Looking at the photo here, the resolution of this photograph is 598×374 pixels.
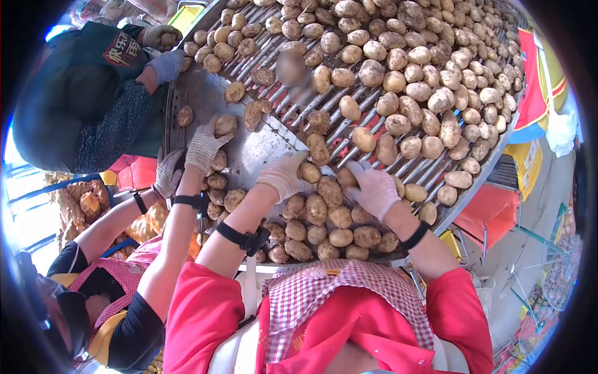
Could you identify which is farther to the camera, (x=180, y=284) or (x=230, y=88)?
(x=230, y=88)

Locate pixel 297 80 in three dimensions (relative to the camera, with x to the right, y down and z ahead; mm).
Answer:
(2, -263, 399)

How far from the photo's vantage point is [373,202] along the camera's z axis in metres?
0.369

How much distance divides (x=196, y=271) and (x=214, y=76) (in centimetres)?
51.6

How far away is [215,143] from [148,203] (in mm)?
303

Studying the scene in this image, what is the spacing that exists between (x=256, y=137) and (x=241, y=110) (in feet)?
0.298

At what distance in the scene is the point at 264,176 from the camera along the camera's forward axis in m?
0.377

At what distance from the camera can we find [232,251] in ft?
1.064

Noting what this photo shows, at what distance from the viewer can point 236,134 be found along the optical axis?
506 mm

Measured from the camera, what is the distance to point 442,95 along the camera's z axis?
0.999 feet

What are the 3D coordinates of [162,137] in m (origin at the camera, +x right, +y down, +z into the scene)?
(-0.428, -0.176, 0.484)

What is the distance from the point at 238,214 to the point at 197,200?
0.602ft

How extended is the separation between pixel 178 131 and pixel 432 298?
2.512 feet

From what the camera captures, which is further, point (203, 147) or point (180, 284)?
point (203, 147)

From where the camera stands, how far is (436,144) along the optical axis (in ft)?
1.185

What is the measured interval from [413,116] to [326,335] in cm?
45.5

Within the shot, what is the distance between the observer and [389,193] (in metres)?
0.359

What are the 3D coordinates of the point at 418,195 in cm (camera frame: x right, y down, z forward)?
(30.3, 0.8, 40.5)

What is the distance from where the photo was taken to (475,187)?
13.69 inches

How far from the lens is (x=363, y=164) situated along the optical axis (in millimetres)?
399
